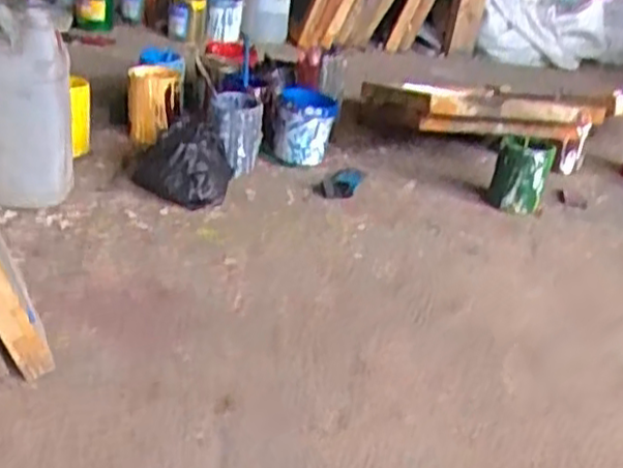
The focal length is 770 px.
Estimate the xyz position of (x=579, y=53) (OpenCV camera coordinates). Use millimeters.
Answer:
(806, -544, 2326)

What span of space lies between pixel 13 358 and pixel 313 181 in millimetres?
701

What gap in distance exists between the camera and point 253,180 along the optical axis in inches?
55.15

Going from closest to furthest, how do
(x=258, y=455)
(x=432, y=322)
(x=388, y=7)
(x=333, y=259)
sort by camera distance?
(x=258, y=455) < (x=432, y=322) < (x=333, y=259) < (x=388, y=7)

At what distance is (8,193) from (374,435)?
71.0 cm

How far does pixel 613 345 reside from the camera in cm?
109.7

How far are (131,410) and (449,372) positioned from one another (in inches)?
15.68

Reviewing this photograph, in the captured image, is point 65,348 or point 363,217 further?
point 363,217

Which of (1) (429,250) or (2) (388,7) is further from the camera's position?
(2) (388,7)

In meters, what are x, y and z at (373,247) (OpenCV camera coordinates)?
(0.101, 0.023, 1.261)

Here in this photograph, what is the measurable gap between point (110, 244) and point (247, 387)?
37.6 centimetres

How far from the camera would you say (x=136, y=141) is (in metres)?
1.46

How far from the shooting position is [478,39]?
2.31 m

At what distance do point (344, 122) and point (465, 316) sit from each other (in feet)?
1.89

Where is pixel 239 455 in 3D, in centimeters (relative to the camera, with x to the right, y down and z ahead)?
(-7.7, 23.6, 81.5)

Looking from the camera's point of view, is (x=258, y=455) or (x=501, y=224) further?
(x=501, y=224)

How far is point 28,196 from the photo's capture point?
3.999ft

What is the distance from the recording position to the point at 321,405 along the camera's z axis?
89.5cm

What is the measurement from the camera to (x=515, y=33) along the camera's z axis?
7.516ft

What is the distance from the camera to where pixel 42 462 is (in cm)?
75.3

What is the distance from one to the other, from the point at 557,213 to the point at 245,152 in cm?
60.4

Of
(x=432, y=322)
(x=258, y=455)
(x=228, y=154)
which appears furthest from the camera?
(x=228, y=154)

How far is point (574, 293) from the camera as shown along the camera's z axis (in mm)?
1211
